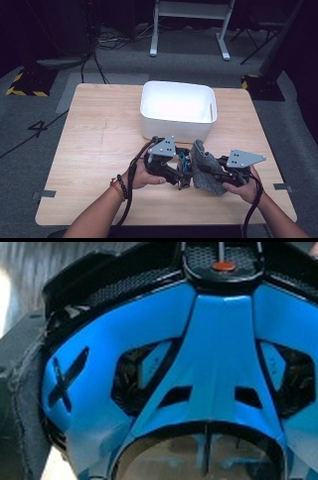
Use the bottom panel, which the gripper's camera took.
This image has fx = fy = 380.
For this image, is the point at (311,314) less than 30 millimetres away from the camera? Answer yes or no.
no

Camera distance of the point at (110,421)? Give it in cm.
8.1 centimetres

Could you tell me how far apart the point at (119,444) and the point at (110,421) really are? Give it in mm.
6 millimetres

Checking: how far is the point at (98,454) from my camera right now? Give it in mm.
85 millimetres

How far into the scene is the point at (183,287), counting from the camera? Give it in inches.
2.7 inches

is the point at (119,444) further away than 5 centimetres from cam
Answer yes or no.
yes

